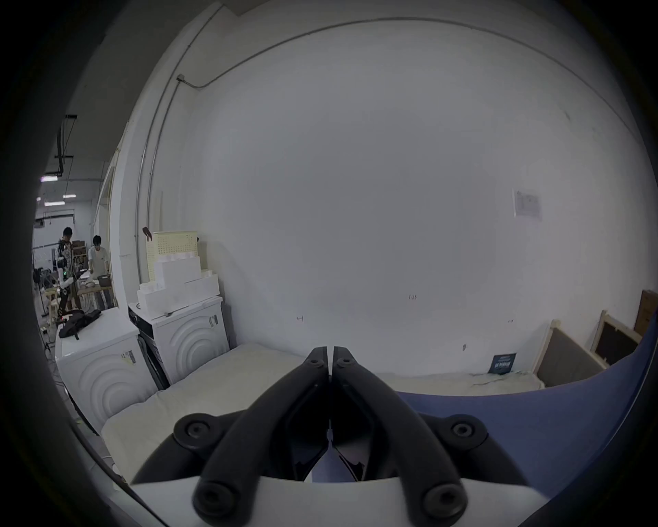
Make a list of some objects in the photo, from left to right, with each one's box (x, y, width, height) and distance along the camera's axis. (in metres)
1. white washing machine: [129, 296, 100, 92], 0.877 m
2. yellow plastic basket: [146, 231, 52, 50], 0.966 m
3. white foam block: [153, 256, 49, 32], 0.892 m
4. white foam block: [184, 274, 35, 31], 1.134 m

